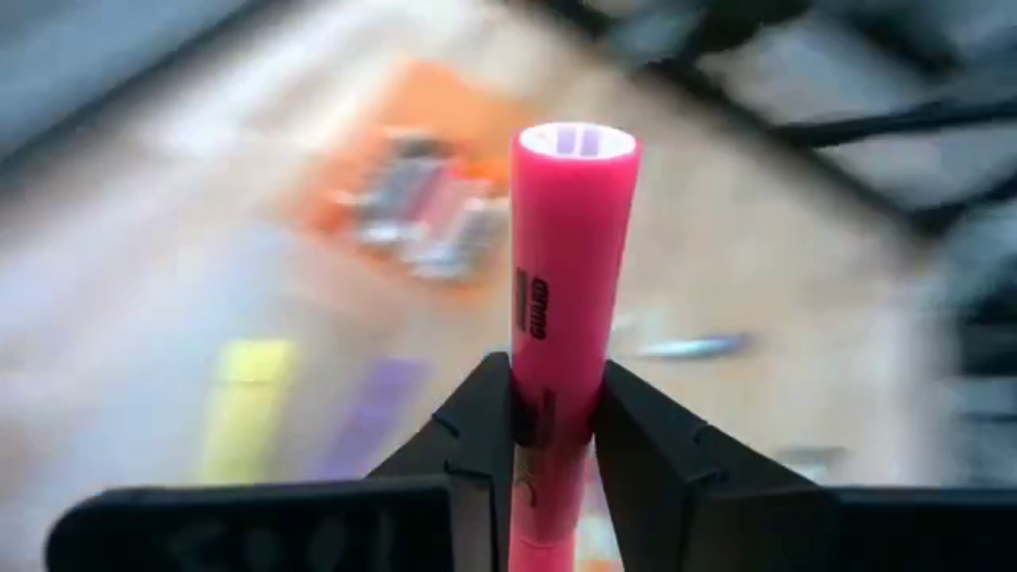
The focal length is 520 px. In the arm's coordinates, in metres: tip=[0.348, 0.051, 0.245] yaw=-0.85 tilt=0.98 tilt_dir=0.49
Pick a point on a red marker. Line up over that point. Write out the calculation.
Red marker: at (574, 158)
Going straight down, the gripper lands at: (560, 380)
Gap right in the image: about -0.018 m (measured in the arm's xy plane; from this camera angle, the point appears right of the landing spot)
Gap up in the image: about 0.009 m
Image right, in the arm's axes = (cos(yaw), sin(yaw)) = (cos(-0.85), sin(-0.85)) = (0.660, -0.751)
Image up, in the arm's axes = (-sin(yaw), cos(yaw)) = (0.751, 0.660)
Move = gap right * image right + gap up * image up = -0.018 * (0.660, -0.751) + 0.009 * (0.751, 0.660) = (-0.005, 0.019) m
Goal = tip + move = (0.348, 0.051) + (-0.005, 0.019) = (0.343, 0.070) m
Length of the move = sqrt((-0.005)^2 + 0.019^2) = 0.01965 m
Already lined up (within 0.02 m)? 0.01965 < 0.02, so yes
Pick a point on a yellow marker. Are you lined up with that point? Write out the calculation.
Yellow marker: at (259, 359)
Going straight down, the gripper lands at: (560, 380)
Gap right in the image: about -0.100 m
Gap up in the image: about 0.096 m
Image right, in the arm's axes = (cos(yaw), sin(yaw)) = (cos(-0.85), sin(-0.85)) = (0.660, -0.751)
Image up, in the arm's axes = (-sin(yaw), cos(yaw)) = (0.751, 0.660)
Move = gap right * image right + gap up * image up = -0.100 * (0.660, -0.751) + 0.096 * (0.751, 0.660) = (0.006, 0.138) m
Goal = tip + move = (0.348, 0.051) + (0.006, 0.138) = (0.354, 0.189) m
Length of the move = sqrt(0.006^2 + 0.138^2) = 0.138 m
Lined up (within 0.02 m)? 0.138 >= 0.02, so no
